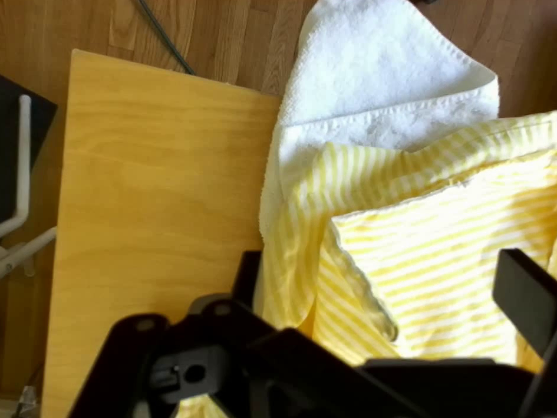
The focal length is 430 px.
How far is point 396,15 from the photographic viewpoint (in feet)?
0.913

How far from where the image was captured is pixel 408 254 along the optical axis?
0.263 m

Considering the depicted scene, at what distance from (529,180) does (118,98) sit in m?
0.263

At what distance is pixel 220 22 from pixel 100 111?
75.3 cm

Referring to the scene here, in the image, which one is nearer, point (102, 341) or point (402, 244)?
point (402, 244)

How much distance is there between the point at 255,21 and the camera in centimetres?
94.9

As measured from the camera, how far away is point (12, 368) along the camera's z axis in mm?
1171

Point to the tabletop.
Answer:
[162, 173]

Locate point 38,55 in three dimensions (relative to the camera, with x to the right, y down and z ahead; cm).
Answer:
(-51.6, -33.1, 95.9)

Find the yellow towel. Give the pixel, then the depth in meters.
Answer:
(439, 250), 0.270 meters

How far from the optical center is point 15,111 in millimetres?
984

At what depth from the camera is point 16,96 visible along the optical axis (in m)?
0.976

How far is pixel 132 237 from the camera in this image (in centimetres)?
30.2

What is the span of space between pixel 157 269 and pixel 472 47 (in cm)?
95.2

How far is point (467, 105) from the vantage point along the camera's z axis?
10.78 inches

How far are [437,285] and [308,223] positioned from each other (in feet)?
0.312

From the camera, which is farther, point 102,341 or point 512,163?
point 102,341

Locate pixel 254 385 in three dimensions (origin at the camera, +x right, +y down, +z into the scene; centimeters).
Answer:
(-0.5, 3.9, 9.5)

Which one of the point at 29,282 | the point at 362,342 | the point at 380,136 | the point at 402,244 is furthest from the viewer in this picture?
the point at 29,282
